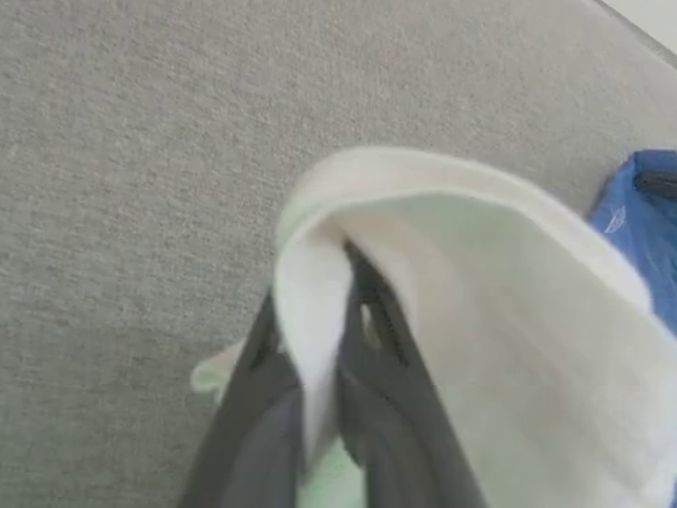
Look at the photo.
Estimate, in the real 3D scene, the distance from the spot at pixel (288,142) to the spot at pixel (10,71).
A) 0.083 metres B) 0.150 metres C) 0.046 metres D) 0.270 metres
A) 0.083 metres
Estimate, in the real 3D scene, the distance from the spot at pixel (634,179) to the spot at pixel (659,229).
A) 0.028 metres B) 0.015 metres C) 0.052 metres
A) 0.028 metres
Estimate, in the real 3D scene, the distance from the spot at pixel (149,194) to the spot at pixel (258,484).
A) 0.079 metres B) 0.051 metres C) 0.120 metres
C) 0.120 metres
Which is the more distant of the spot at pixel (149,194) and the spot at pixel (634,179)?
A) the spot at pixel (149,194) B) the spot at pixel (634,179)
B) the spot at pixel (634,179)
